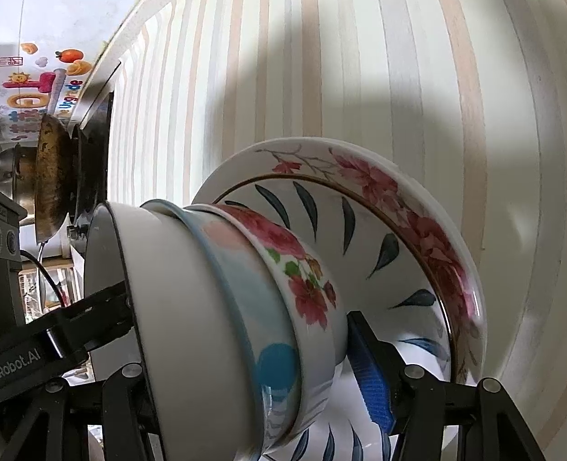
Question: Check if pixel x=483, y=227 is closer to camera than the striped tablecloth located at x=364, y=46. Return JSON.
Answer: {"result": true}

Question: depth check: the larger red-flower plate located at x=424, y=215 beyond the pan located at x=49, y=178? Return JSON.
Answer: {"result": false}

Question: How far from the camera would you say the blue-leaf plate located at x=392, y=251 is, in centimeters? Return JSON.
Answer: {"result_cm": 10.7}

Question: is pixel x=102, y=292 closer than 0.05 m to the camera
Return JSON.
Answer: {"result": false}

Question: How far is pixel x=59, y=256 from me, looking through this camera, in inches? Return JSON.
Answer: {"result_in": 38.1}

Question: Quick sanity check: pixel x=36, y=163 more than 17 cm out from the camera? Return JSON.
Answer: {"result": true}

